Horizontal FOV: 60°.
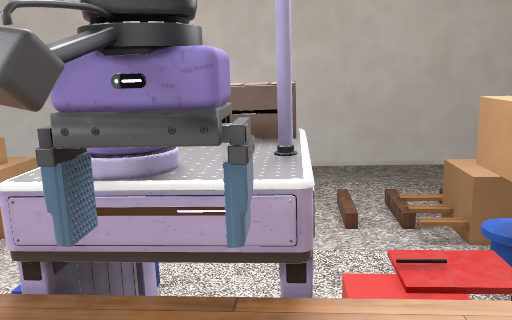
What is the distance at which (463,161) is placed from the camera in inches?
125.43

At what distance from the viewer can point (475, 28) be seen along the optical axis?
15.902 ft

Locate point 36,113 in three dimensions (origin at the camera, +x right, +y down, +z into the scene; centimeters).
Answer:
(-270.3, -57.3, 546.5)

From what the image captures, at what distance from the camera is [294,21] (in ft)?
16.381

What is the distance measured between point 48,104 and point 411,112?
14.225 ft

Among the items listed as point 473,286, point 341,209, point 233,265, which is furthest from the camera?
point 341,209

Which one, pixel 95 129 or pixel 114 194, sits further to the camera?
pixel 114 194

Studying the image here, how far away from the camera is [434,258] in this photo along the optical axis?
2.070 meters

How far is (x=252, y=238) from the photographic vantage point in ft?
2.514

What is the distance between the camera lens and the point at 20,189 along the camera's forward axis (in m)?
0.786

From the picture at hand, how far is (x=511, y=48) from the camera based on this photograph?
15.933 ft

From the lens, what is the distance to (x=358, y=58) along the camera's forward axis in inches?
197.38

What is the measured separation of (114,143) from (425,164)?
5352mm

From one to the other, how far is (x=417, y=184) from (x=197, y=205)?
3.941 meters

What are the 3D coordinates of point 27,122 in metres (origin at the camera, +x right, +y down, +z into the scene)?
(-2.831, -0.465, 5.498)

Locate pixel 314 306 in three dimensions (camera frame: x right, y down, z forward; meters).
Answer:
(0.099, 0.247, 0.749)

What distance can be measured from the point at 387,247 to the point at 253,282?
3.136 feet

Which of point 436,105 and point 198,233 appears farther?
point 436,105

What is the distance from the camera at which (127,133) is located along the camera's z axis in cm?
24.4

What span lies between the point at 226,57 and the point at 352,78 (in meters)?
5.001

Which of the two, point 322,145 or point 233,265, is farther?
point 322,145

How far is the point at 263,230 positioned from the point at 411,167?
15.241ft

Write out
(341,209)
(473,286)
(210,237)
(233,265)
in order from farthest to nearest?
(341,209) → (233,265) → (473,286) → (210,237)
